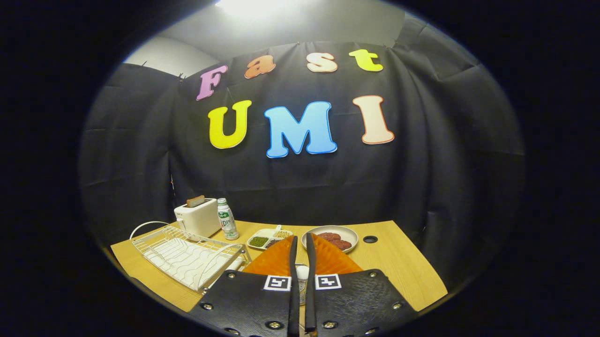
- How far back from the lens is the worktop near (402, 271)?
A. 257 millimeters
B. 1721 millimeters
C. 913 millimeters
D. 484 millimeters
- A
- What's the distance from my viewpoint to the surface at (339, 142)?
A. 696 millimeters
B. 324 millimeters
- A
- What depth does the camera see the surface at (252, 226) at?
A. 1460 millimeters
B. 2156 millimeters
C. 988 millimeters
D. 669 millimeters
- D
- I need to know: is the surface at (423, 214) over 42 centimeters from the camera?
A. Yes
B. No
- A
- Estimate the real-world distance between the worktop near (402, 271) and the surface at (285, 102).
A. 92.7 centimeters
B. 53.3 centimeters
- A
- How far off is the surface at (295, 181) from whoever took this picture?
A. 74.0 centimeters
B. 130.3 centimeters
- A
